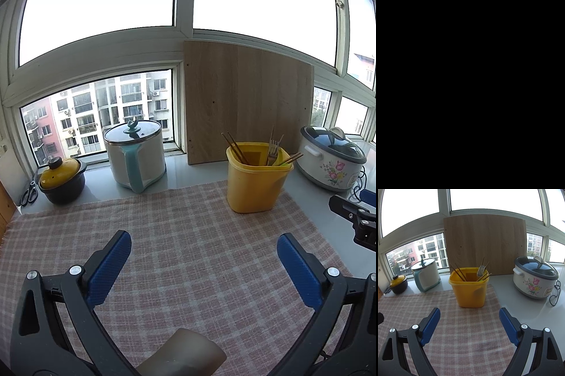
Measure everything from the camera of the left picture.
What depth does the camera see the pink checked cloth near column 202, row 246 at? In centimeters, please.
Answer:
35 centimeters
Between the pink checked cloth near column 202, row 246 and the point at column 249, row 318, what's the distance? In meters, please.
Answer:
0.18 meters
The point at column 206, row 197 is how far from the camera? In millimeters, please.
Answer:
471 millimeters
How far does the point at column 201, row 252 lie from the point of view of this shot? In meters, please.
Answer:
0.34 meters
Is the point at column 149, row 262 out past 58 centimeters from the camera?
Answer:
No
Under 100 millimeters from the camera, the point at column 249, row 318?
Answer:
No
